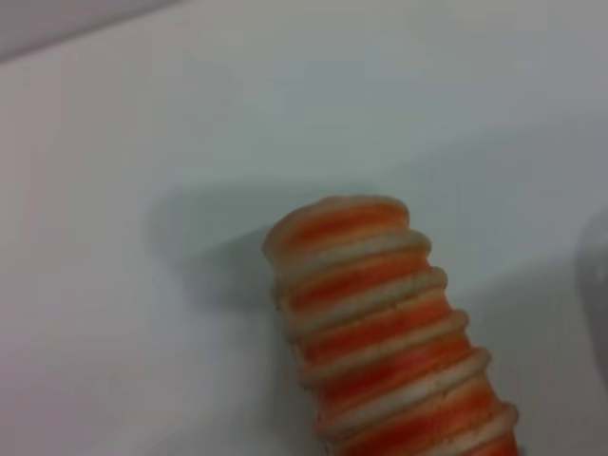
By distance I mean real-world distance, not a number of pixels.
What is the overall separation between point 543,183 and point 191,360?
0.159 metres

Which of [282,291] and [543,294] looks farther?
[543,294]

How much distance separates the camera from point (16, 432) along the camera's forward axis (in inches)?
7.96

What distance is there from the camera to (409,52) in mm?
262

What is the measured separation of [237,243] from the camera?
9.01 inches

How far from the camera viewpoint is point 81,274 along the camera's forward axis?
0.223 meters

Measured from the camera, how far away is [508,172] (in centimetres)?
24.4

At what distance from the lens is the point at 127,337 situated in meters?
0.215

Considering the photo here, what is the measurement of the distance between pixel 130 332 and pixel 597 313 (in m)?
0.177

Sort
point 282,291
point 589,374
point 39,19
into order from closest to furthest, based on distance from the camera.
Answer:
1. point 282,291
2. point 589,374
3. point 39,19

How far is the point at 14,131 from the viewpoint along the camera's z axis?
241 mm

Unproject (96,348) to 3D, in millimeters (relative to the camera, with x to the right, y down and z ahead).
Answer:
(-74, 43, 214)

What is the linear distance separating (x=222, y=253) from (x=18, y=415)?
91 mm

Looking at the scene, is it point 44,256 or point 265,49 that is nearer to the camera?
point 44,256

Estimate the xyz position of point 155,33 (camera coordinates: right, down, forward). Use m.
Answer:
(-0.063, -0.088, 0.259)

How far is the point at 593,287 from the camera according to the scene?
0.748 feet

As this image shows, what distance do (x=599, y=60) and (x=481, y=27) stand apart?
0.055m

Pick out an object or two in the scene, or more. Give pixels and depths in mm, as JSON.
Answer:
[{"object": "ridged bread", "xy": [380, 324], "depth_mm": 171}]
